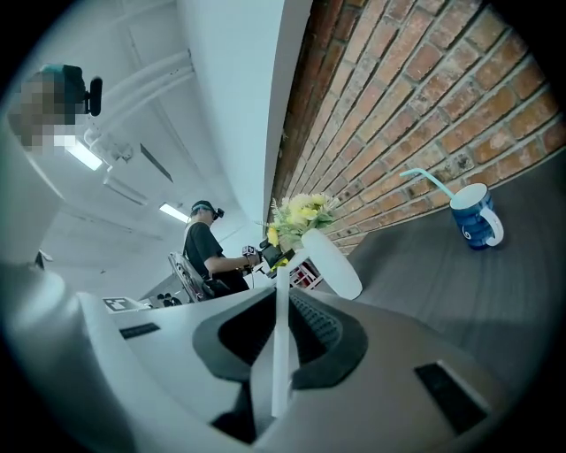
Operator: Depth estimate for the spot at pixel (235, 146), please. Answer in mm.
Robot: 1117 mm
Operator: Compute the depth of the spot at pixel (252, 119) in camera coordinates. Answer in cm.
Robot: 60.4 cm
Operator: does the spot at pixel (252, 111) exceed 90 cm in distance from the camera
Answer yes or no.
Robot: no
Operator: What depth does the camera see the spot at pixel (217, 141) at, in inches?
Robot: 62.6 in
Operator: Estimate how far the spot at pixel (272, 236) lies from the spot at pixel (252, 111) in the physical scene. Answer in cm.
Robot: 65.1 cm
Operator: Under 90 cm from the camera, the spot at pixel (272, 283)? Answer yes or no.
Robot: no
